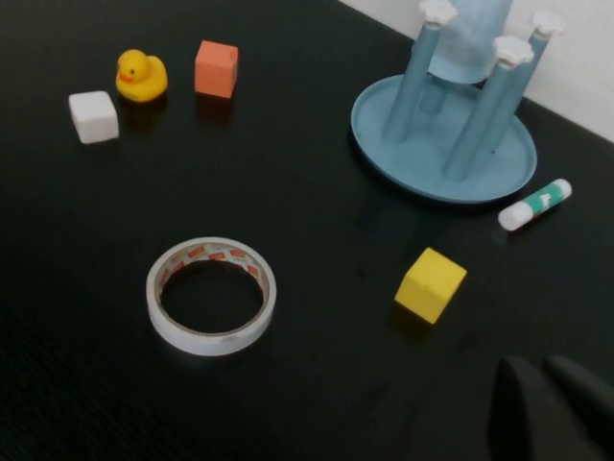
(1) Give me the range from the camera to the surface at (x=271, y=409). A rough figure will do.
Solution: 37 cm
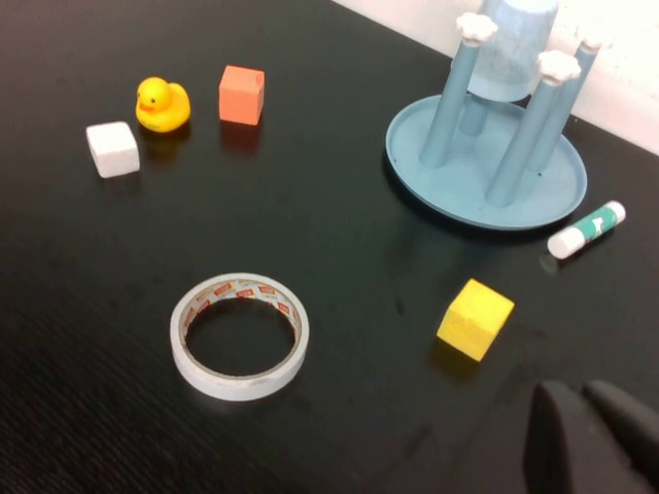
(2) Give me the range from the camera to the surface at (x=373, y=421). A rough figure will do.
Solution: 39 cm
